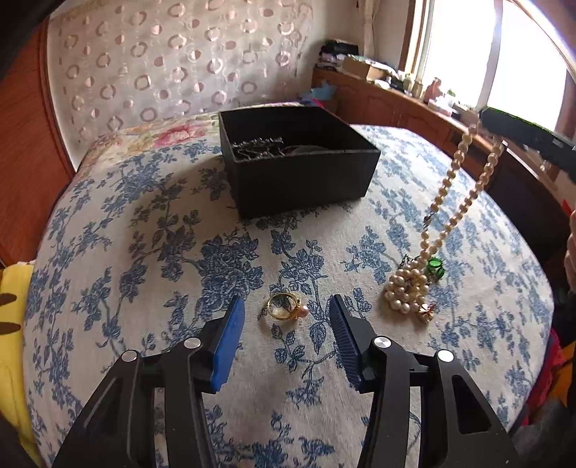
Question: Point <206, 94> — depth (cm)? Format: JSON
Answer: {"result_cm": 153}

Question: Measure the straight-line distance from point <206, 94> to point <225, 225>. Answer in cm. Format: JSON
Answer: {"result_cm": 200}

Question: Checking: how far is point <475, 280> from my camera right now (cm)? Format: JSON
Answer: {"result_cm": 16}

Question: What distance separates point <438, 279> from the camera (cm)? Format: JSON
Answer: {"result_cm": 16}

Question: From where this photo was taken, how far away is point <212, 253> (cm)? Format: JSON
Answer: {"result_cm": 16}

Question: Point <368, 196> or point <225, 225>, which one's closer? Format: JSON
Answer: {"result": "point <225, 225>"}

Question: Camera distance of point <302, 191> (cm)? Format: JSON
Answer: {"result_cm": 18}

